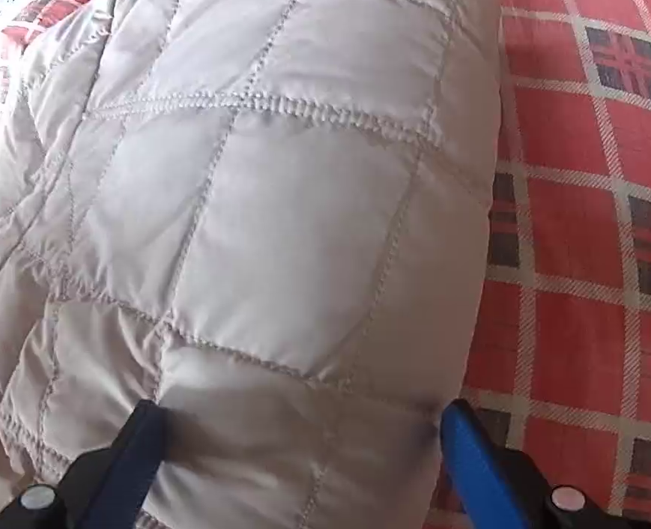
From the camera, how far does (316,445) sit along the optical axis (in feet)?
0.358

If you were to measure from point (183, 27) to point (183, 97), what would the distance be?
0.146 ft

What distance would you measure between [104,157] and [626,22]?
28.3 centimetres

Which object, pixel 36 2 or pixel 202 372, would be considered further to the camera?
pixel 36 2

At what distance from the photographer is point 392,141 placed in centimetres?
12.9

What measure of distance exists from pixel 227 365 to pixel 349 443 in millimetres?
38

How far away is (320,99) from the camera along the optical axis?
0.135 m

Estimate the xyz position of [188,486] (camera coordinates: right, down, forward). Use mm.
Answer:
(-36, 59, 108)

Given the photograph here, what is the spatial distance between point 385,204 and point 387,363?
0.139ft

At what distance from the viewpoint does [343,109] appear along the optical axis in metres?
0.132

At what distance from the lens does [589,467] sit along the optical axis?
15.3 centimetres

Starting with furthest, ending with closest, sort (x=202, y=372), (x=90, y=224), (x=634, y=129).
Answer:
(x=634, y=129)
(x=90, y=224)
(x=202, y=372)

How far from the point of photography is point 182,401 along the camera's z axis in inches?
4.51

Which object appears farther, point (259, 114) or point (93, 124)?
point (93, 124)

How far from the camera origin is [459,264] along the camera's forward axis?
135mm

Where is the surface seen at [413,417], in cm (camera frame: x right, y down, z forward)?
(2.5, 4.2, 12.1)

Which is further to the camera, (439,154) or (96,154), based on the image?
(96,154)

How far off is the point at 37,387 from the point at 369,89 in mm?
148

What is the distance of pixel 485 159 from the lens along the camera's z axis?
144mm

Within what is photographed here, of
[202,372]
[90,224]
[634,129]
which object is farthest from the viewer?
[634,129]

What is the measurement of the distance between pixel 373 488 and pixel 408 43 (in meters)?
0.136

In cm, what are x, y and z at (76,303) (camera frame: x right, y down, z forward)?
(-8.5, 1.2, 14.1)

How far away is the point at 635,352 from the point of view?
0.160 metres
